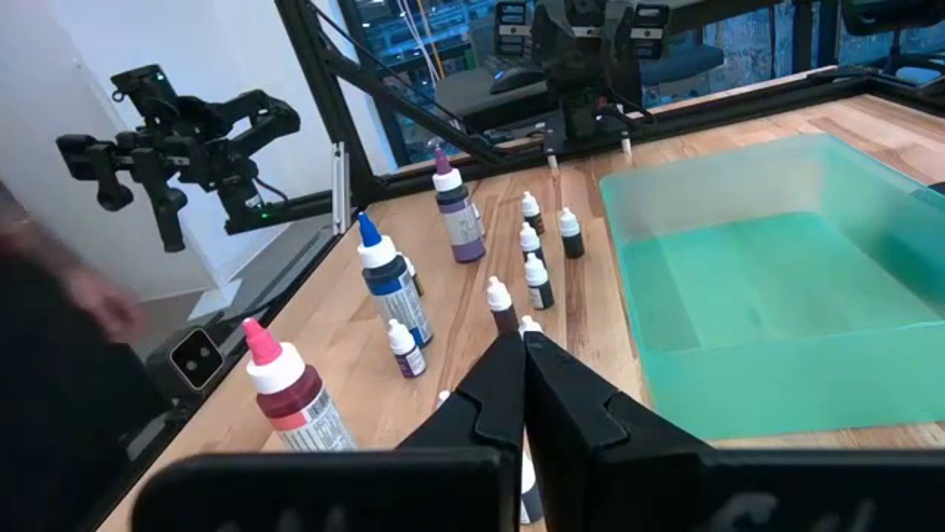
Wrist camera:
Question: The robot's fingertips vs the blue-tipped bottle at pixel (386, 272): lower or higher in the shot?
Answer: lower

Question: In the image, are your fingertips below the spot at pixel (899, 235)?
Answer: yes

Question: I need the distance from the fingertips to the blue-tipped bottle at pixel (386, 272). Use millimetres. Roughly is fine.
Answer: around 268 millimetres

